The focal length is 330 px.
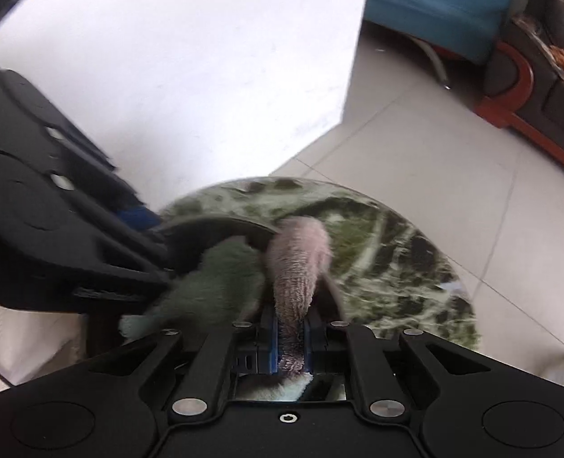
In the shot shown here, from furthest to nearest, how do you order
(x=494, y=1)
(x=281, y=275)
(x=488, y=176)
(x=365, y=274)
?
(x=494, y=1), (x=488, y=176), (x=365, y=274), (x=281, y=275)

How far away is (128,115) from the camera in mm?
503

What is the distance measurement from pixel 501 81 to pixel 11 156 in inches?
67.60

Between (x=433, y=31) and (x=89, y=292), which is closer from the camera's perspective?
(x=89, y=292)

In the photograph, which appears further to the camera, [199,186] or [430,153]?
[430,153]

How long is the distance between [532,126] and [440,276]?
152.0 centimetres

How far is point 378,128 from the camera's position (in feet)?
4.009

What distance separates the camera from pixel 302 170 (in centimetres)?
105.1

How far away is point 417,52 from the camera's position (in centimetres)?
174.9

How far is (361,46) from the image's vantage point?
170.1 cm

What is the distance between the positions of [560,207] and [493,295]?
2.240ft

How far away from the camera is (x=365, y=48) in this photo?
1.694 metres

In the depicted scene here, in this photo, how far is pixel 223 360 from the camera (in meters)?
0.078

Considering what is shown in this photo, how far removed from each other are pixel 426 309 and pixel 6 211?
257 mm

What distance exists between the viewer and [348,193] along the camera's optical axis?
0.297m

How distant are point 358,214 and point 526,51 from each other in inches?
58.54

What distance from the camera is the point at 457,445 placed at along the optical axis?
0.141 ft

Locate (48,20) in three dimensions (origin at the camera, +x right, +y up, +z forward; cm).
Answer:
(-29.9, 26.5, 28.7)

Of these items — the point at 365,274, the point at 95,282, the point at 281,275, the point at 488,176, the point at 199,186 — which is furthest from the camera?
the point at 488,176

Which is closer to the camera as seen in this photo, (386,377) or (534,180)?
(386,377)

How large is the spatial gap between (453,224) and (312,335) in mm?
1014

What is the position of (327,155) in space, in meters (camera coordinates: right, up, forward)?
(0.152, 0.248, 1.102)

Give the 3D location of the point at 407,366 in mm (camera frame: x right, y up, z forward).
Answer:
(35, -38, 83)
